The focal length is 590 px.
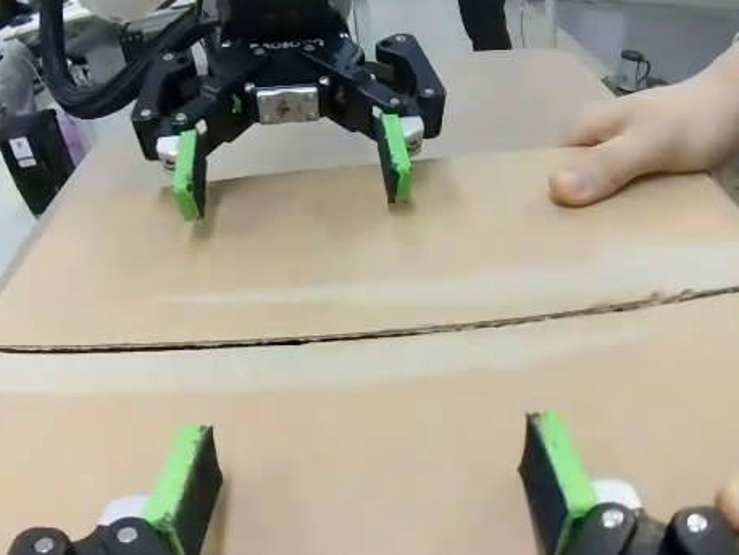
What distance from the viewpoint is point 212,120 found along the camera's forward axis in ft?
0.966

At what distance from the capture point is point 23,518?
0.470ft

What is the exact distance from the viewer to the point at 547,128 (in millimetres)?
507

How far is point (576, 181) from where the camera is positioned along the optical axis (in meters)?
0.288

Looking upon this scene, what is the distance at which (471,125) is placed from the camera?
0.535 m

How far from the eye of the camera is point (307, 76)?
304 millimetres

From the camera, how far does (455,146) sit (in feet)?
1.659

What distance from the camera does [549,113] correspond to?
528 millimetres

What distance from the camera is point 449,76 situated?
65.4 cm
